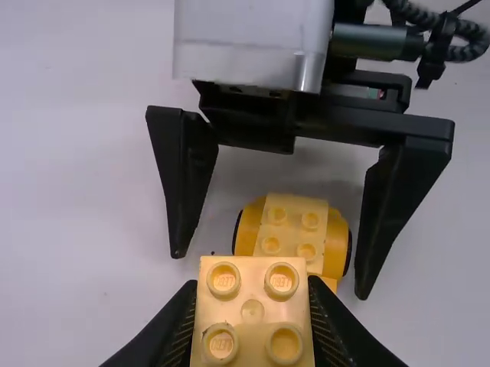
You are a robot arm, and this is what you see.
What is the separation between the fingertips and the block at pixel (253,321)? 1.5 centimeters
